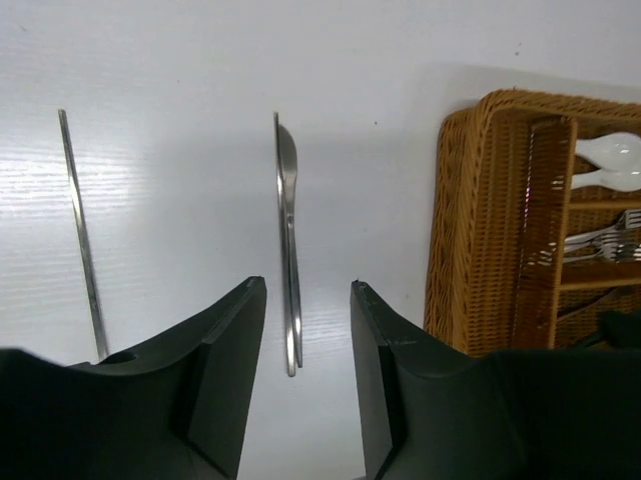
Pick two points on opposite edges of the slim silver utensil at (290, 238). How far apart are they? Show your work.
Physical span ~ 21.3 cm
Endpoints: (284, 128), (297, 365)
Apparent span = sqrt((297 - 284)**2 + (365 - 128)**2) = 237 px
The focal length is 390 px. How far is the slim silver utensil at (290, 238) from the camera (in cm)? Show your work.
Distance = focal length * physical span / apparent span = 390 * 21.3 / 237 = 35.1 cm
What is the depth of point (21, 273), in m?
0.274
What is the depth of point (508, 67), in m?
0.405
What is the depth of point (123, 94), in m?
0.281
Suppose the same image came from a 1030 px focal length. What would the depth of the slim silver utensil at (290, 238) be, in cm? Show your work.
Distance = focal length * physical span / apparent span = 1030 * 21.3 / 237 = 92.6 cm
